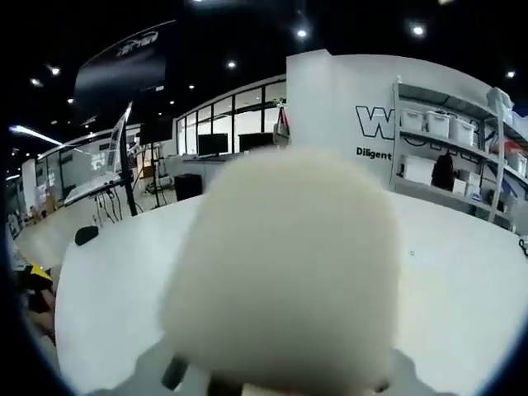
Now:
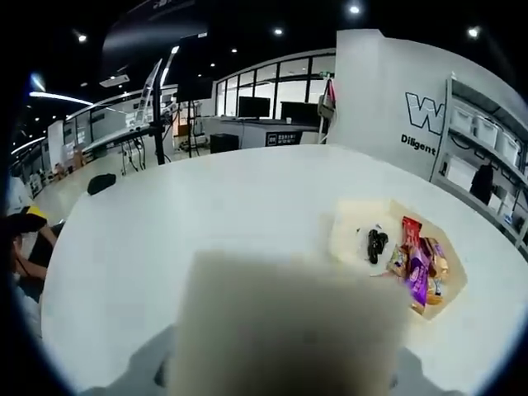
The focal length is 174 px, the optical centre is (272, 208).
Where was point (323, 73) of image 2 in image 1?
[277, 99]
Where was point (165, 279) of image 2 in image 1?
[159, 307]
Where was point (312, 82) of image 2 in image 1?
[266, 110]
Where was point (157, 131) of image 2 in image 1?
[127, 181]
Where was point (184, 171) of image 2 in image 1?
[157, 221]
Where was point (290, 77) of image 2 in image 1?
[246, 108]
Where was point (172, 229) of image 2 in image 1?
[156, 272]
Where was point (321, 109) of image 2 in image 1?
[276, 137]
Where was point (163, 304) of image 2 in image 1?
[161, 323]
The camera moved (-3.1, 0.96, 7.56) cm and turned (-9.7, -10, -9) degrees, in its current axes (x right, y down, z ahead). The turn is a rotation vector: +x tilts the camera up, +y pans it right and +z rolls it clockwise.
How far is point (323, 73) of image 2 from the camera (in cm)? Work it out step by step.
In image 1: (277, 99)
Lens distortion: too large to triangulate
Depth ~ 248.9 cm
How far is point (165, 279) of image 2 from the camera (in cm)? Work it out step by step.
In image 1: (159, 307)
Lens distortion: too large to triangulate
Depth ~ 13.4 cm
